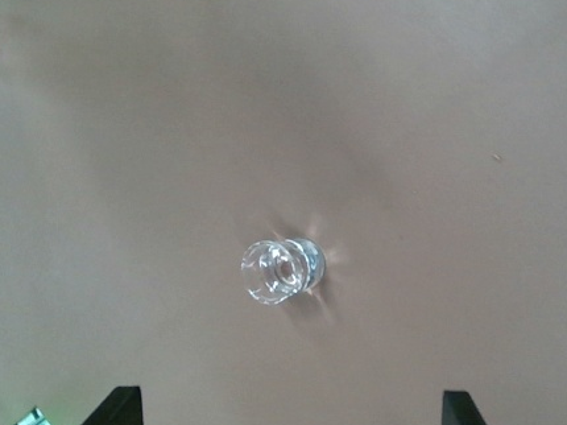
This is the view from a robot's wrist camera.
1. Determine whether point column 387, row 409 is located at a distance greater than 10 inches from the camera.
yes
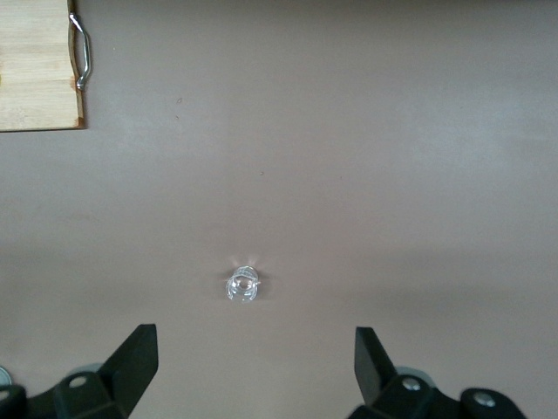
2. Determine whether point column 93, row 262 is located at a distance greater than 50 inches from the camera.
no
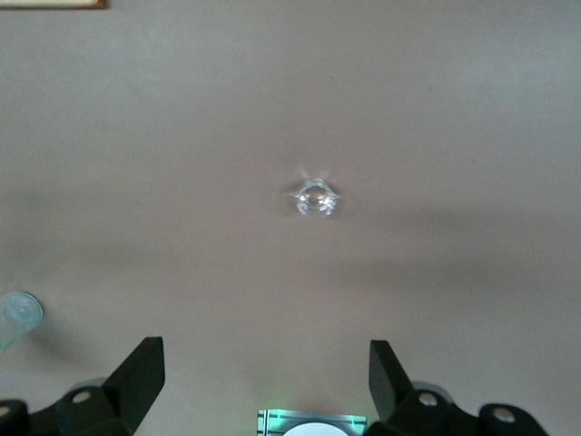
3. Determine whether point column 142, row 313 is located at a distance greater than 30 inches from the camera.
no
